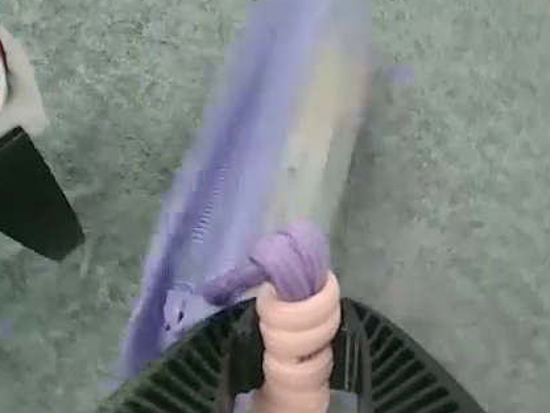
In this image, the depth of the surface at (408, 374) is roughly 10.3 centimeters.
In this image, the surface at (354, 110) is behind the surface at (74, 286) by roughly 7.9 centimeters.
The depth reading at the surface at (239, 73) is 33.4 centimeters.
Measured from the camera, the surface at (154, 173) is 29.6 centimeters away.
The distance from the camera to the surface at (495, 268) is 32.8 centimeters.
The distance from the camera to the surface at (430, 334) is 30.1 centimeters.
